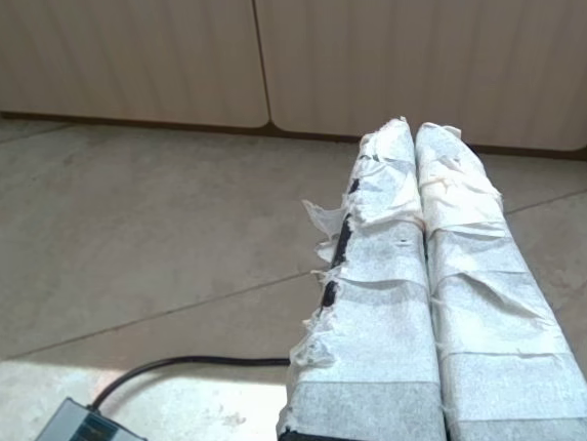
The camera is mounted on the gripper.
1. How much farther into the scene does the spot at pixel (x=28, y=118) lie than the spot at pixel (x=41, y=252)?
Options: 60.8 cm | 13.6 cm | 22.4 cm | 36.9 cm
13.6 cm
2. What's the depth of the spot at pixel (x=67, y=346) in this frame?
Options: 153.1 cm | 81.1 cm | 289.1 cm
81.1 cm
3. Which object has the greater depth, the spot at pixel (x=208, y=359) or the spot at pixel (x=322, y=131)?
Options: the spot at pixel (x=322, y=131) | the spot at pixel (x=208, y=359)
the spot at pixel (x=322, y=131)
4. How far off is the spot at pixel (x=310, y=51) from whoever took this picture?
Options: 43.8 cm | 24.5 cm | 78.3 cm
78.3 cm
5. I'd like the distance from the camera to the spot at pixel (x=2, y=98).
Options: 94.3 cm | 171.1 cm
94.3 cm
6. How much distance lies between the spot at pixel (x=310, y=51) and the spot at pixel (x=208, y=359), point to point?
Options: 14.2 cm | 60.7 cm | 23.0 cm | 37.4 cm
37.4 cm
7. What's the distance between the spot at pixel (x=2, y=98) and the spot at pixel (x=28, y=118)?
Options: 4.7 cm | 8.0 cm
8.0 cm
